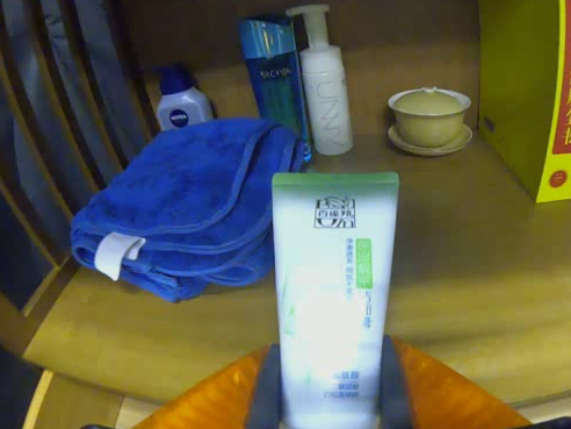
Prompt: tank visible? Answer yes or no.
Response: no

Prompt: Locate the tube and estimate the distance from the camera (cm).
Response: (x=332, y=309), 11.5 cm

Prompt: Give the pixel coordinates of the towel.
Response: (x=187, y=205)

